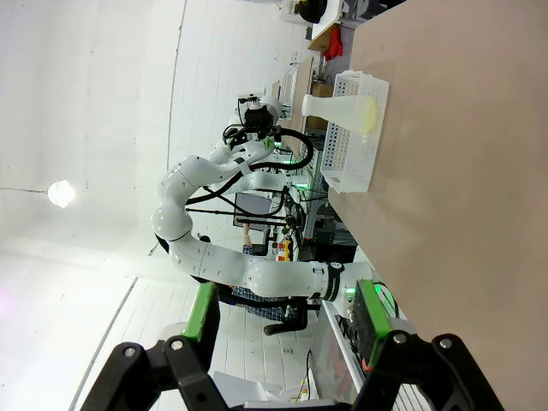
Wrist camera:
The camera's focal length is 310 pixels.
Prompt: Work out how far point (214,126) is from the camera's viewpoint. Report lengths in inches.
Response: 164.7 in.

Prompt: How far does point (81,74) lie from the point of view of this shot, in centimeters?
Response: 338.7 cm.

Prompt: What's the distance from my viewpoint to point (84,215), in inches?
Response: 161.9 in.

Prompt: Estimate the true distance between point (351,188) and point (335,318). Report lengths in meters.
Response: 0.579 m.

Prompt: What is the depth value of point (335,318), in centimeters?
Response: 108.8 cm.

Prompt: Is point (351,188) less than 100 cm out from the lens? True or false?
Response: True.

